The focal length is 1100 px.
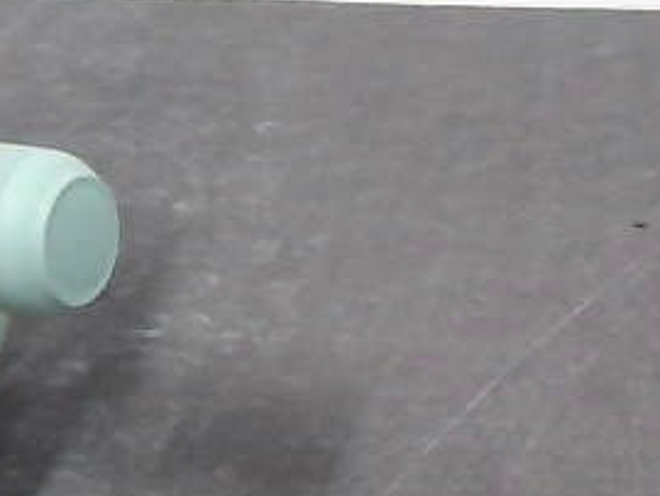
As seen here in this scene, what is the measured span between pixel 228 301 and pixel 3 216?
0.657 feet

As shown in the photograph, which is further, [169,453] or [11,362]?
[11,362]

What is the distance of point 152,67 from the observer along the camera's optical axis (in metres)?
0.617

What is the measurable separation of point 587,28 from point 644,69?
0.075m

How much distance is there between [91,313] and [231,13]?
33.4cm

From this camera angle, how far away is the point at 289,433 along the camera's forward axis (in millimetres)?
336

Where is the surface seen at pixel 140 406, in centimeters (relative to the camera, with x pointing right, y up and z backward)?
(-5.8, -5.0, -35.2)

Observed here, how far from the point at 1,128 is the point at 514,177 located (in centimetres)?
23.9

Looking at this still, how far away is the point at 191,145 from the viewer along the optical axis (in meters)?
0.525

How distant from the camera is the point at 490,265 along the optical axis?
0.421m

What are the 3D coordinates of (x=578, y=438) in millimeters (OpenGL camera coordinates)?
(75, -58, -325)

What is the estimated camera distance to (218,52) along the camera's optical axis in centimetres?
63.5

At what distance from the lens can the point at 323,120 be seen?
1.796 feet

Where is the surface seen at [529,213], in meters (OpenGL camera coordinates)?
(0.083, 0.015, -0.457)

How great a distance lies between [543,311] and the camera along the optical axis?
0.389 meters

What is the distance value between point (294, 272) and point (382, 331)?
53 millimetres

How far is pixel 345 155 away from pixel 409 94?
0.270 ft

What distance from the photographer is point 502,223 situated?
1.474 feet

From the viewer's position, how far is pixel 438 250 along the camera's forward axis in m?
0.433
